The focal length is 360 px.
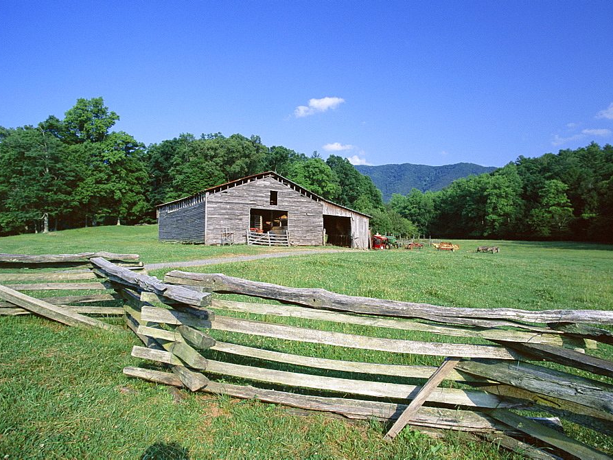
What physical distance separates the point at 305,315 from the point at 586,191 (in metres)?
76.9

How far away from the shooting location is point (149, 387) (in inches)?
194

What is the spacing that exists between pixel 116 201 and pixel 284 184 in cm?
4216

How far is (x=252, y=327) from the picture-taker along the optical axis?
4.38 m

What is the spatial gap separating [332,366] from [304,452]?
940mm

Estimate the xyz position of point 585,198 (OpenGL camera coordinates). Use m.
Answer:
(48.42, 5.53, -61.54)

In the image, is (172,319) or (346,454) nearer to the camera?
(346,454)

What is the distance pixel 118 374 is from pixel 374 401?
11.8 feet

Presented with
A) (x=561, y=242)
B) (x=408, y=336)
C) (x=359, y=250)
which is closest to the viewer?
(x=408, y=336)

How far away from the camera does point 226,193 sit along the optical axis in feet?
110

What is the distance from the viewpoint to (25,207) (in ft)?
175

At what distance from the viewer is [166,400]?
4.63 m

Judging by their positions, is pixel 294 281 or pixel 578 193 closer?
pixel 294 281

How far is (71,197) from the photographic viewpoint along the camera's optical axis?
5677 cm

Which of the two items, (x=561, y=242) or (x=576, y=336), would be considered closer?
(x=576, y=336)

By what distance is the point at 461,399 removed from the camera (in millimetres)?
3957

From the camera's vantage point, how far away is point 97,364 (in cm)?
538

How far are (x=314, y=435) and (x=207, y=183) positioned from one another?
68555 mm

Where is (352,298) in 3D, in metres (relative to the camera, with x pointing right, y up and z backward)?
(0.51, -0.76, -3.99)

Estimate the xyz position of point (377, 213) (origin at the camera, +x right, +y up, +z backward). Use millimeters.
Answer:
(12640, 2844, -63375)

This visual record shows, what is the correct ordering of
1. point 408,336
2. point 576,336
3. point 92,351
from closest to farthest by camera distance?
point 576,336
point 92,351
point 408,336

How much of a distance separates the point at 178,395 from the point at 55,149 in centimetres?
6471

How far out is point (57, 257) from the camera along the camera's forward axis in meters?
7.22
